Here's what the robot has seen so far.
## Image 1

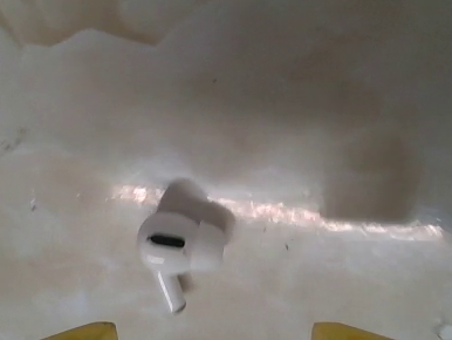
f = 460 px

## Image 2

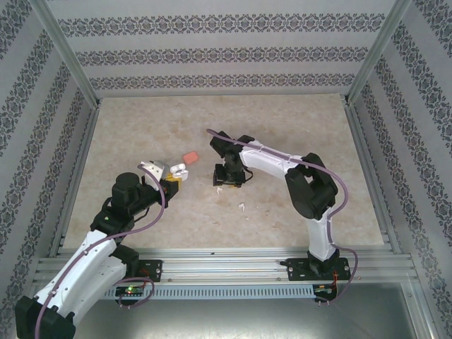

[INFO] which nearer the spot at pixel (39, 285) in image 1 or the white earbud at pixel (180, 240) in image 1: the white earbud at pixel (180, 240) in image 1
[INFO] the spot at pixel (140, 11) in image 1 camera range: 4.0 inches
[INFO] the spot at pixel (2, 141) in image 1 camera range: 4.9 inches
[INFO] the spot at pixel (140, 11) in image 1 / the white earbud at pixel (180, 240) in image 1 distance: 2.2 inches
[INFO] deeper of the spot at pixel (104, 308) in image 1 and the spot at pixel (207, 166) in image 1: the spot at pixel (104, 308) in image 1
